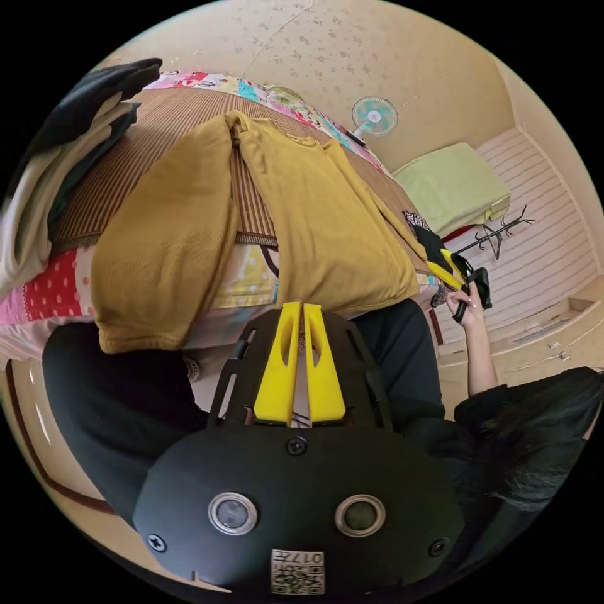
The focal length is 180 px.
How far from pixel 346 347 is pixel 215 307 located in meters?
0.163

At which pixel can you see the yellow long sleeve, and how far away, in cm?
[314,207], 28.8 cm

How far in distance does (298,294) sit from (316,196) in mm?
215

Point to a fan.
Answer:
(375, 116)

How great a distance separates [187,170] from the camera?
0.155m

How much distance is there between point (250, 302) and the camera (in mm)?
216

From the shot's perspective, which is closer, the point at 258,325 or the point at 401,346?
the point at 258,325

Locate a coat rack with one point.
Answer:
(496, 232)

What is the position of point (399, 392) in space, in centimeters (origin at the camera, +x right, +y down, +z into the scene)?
(20.6, 18.1, 32.6)

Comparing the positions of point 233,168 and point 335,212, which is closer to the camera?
point 233,168

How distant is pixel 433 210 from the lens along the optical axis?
1529mm

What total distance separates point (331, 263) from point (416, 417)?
33.7 centimetres

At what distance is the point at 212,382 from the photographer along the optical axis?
2.149 feet

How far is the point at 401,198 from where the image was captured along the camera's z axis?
3.034 ft

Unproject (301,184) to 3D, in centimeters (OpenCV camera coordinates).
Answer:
(-0.5, -24.3, 29.9)

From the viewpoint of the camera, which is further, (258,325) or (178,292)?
(178,292)

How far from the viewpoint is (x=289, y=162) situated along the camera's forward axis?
309 mm

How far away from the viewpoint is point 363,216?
0.402 m

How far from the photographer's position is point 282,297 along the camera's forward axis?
23.1cm

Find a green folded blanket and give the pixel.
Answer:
(452,185)

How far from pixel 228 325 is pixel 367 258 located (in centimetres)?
27.6
